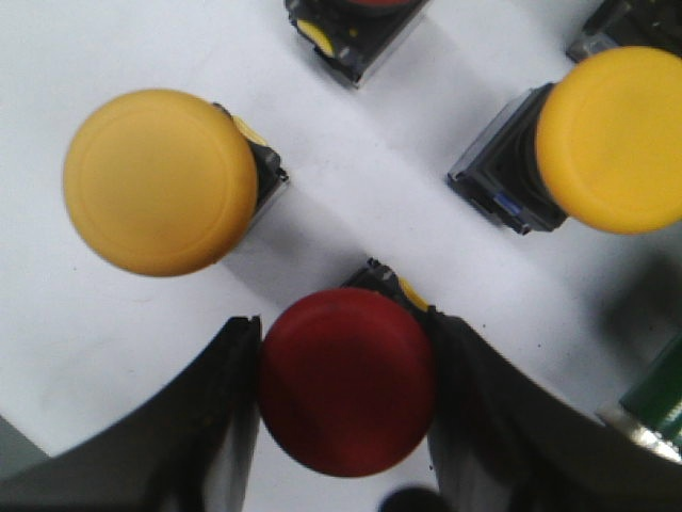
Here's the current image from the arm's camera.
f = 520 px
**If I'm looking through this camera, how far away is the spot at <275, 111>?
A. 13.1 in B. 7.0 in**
B. 7.0 in

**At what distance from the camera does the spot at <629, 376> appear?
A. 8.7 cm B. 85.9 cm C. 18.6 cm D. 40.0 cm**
C. 18.6 cm

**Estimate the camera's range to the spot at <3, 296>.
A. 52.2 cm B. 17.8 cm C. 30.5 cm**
B. 17.8 cm

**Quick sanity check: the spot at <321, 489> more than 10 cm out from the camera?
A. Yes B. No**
A. Yes

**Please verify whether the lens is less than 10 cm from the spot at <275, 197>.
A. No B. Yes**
A. No

